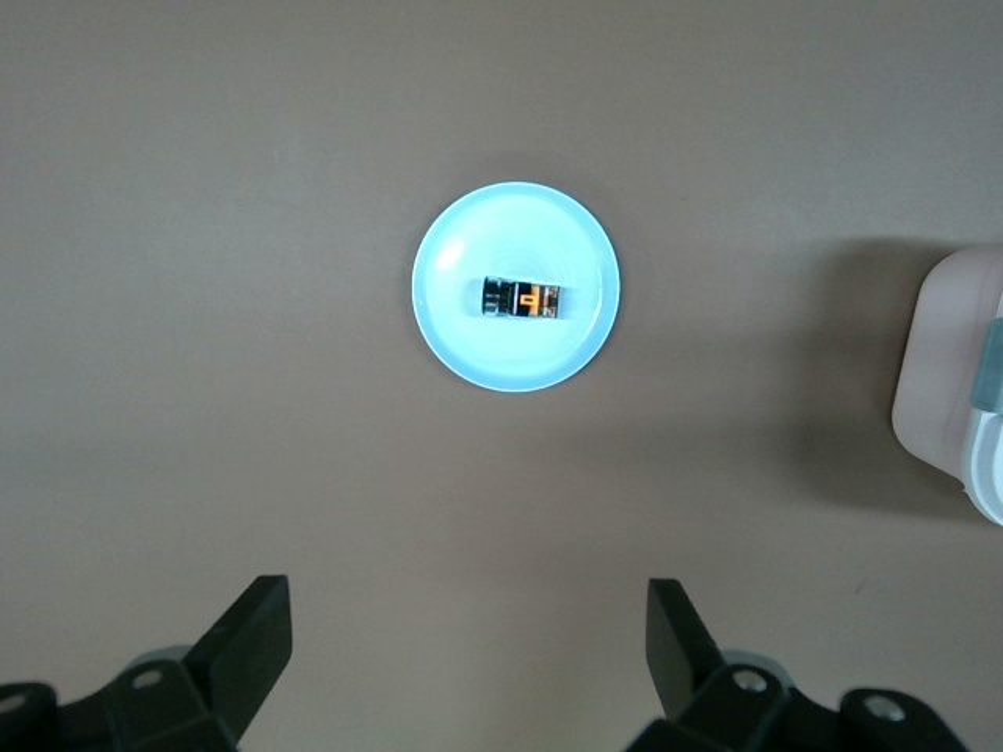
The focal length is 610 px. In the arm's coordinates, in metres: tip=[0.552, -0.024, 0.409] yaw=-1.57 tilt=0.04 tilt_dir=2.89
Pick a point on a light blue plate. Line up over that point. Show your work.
Light blue plate: at (510, 231)
Where the gripper would land: (500, 394)
Gap right in the image: about 0.013 m
Gap up in the image: about 0.150 m
Image right, in the arm's axes = (cos(yaw), sin(yaw)) = (cos(-1.57), sin(-1.57)) = (0.001, -1.000)
Image up, in the arm's axes = (-sin(yaw), cos(yaw)) = (1.000, 0.001)
Move = gap right * image right + gap up * image up = 0.013 * (0.001, -1.000) + 0.150 * (1.000, 0.001) = (0.150, -0.013) m
Goal = tip + move = (0.552, -0.024) + (0.150, -0.013) = (0.702, -0.037) m
Distance to move = sqrt(0.150^2 + (-0.013)^2) = 0.151 m
Lined up to begin with (within 0.02 m)? 0.151 >= 0.02, so no
